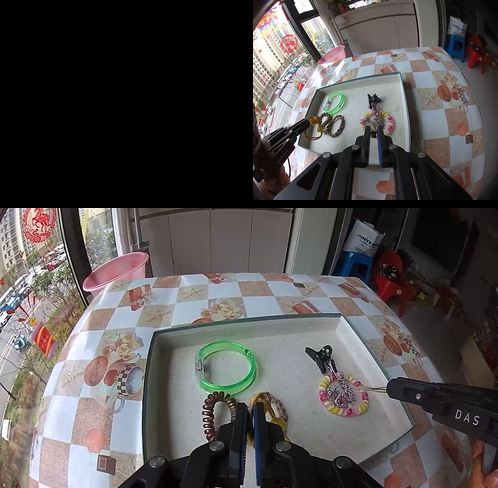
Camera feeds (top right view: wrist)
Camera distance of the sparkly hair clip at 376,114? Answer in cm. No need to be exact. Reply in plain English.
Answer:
The sparkly hair clip at 376,114 appears at a camera distance of 20 centimetres.
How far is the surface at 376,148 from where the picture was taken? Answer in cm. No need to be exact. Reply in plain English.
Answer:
The surface at 376,148 lies at roughly 18 centimetres from the camera.
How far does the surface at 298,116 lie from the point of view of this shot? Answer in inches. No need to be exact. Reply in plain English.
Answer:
From the lens, the surface at 298,116 is about 12 inches away.
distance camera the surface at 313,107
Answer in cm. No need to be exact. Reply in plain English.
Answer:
The surface at 313,107 is at a depth of 28 centimetres.
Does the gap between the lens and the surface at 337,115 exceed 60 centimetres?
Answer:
no
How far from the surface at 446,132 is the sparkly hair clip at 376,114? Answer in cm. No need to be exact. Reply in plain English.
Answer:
The Euclidean distance from the sparkly hair clip at 376,114 to the surface at 446,132 measures 16 centimetres.
